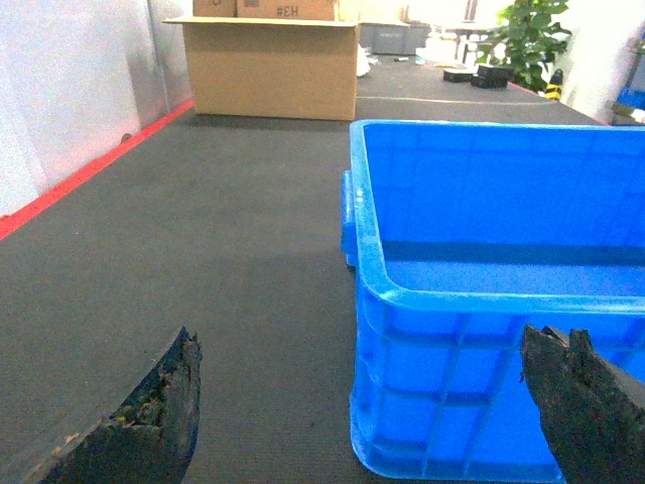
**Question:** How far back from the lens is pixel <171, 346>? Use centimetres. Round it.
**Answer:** roughly 9 cm

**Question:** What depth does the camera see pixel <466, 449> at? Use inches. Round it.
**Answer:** roughly 11 in

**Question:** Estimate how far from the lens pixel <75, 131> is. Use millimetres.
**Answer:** roughly 803 mm

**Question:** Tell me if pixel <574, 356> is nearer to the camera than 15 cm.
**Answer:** yes

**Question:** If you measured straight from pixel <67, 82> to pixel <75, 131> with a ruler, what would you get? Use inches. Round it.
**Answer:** roughly 4 in

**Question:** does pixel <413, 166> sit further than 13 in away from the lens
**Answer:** yes

